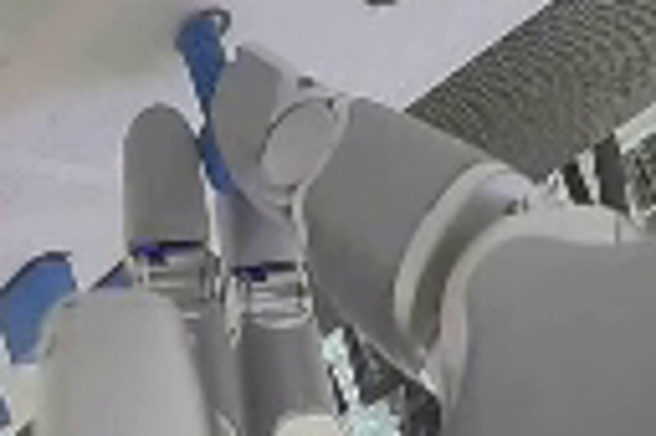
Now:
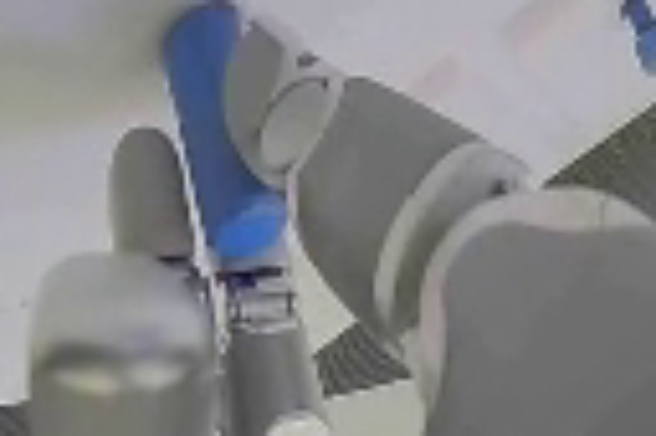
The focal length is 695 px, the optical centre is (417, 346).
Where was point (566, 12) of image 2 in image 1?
[87, 67]
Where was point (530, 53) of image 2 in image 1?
[56, 133]
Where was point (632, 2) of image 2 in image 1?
[208, 35]
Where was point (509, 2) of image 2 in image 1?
out of view
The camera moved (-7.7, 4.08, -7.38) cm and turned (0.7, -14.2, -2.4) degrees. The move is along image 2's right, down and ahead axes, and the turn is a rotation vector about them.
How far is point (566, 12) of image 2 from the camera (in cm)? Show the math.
Match in image 1: (87, 67)
Lens distortion: too large to triangulate
Depth by eye ≈ 20.7 cm
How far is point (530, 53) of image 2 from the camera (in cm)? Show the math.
Match in image 1: (56, 133)
Lens distortion: too large to triangulate
Depth by eye ≈ 22.1 cm
